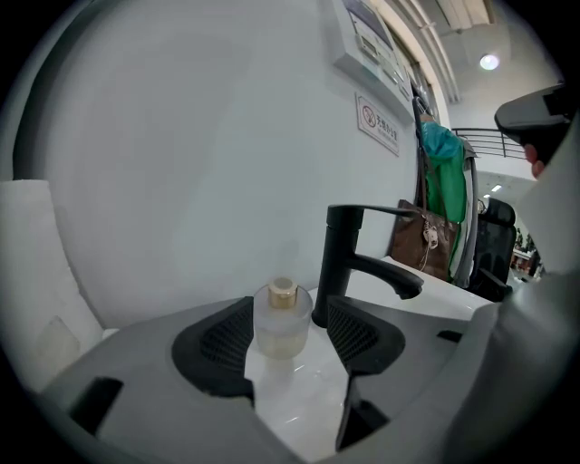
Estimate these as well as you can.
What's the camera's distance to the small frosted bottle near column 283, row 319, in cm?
12.2 cm
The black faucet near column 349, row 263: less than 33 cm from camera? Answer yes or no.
yes
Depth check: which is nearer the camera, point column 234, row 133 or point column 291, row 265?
point column 234, row 133
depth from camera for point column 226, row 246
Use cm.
19.4 cm
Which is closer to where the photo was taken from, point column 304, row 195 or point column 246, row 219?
point column 246, row 219
